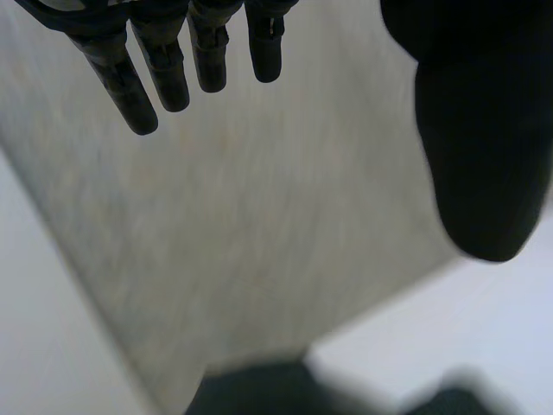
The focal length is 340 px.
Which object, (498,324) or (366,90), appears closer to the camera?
(498,324)

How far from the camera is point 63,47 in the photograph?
21.27 inches

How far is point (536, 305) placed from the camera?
0.48m

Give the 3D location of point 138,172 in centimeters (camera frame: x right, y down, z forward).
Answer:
(-23.3, -6.4, 56.8)

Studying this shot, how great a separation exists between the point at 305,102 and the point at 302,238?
9.70 inches

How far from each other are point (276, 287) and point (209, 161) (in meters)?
0.26

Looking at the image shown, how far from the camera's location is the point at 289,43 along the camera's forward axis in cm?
60.4

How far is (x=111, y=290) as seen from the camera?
22.35 inches

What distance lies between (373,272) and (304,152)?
264mm

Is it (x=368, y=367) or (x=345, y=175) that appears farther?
(x=345, y=175)

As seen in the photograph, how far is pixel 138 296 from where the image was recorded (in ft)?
1.89

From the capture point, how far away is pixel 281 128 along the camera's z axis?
60.7 cm

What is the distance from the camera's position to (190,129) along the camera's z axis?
22.82 inches

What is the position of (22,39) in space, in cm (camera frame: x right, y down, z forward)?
(-40.2, -26.9, 53.0)

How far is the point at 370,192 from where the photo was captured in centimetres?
64.2

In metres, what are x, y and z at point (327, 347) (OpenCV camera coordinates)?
(0.093, 0.253, 0.623)

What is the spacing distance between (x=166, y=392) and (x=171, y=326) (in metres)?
0.12

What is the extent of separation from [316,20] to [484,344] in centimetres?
58.7

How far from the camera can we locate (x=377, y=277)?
0.65m

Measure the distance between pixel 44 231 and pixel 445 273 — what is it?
2.403ft

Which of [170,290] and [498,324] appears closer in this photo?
[498,324]
